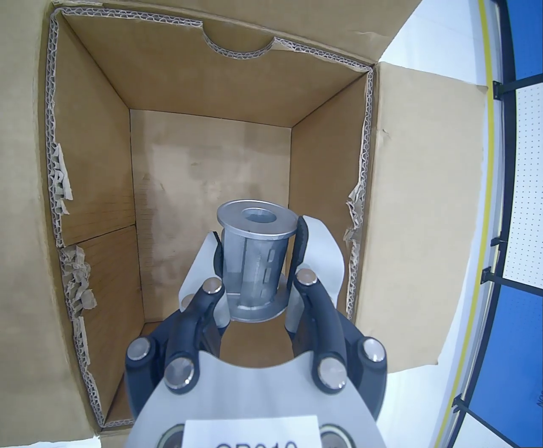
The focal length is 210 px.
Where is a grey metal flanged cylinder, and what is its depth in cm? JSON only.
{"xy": [255, 259], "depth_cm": 10.4}
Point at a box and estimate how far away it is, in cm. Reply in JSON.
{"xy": [92, 126], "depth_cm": 16.1}
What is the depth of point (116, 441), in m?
0.15
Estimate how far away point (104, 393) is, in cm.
16.2
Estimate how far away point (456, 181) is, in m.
0.19
